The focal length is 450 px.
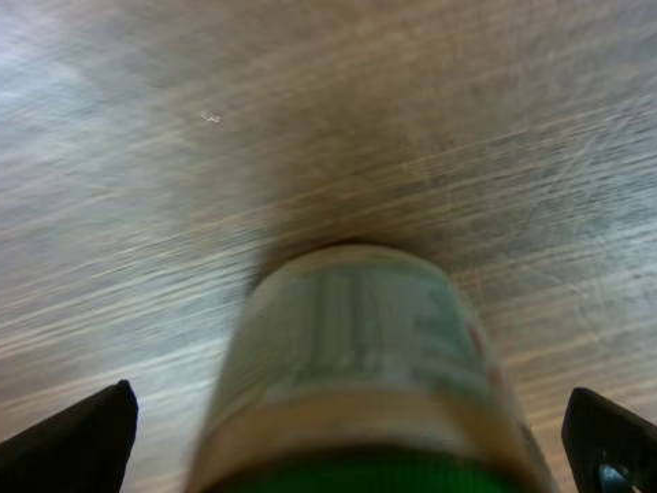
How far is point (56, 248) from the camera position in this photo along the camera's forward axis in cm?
11.9

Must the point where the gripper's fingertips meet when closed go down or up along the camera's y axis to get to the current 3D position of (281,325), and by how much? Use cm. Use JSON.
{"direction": "up", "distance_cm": 1.9}

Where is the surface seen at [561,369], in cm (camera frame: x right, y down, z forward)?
(7.2, 3.8, 13.2)

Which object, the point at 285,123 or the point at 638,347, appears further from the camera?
the point at 638,347

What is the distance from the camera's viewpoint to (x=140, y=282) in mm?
123

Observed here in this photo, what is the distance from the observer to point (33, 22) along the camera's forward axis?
9.4 centimetres

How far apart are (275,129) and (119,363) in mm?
87

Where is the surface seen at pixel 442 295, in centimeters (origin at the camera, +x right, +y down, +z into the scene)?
(2.7, 1.1, 10.3)

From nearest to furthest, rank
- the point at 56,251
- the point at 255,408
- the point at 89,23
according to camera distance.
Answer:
the point at 255,408
the point at 89,23
the point at 56,251

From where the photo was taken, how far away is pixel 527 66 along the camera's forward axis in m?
0.09

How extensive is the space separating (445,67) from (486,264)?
0.170 feet

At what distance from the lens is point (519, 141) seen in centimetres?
10.2

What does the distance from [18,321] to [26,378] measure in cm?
2.2

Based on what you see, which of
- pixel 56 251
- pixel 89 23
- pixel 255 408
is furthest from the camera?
pixel 56 251

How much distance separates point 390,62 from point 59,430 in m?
0.09

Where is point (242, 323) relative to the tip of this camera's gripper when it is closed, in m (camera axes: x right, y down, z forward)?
(-0.026, -0.015, 0.017)

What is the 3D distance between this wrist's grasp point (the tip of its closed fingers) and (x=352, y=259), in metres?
0.03

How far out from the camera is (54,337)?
132 millimetres

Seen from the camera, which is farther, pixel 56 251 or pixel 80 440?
pixel 56 251

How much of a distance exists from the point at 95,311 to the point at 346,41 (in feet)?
0.32

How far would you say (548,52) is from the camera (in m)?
0.09

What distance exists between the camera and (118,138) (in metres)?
0.10

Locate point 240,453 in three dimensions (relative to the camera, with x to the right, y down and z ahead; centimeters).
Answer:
(-1.2, 2.9, 6.3)

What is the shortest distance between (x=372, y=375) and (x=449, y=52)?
0.07 m

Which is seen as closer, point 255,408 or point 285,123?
point 255,408

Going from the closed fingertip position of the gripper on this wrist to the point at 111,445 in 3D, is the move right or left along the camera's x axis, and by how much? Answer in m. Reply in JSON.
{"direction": "left", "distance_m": 0.047}

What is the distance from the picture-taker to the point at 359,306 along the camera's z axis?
0.290ft
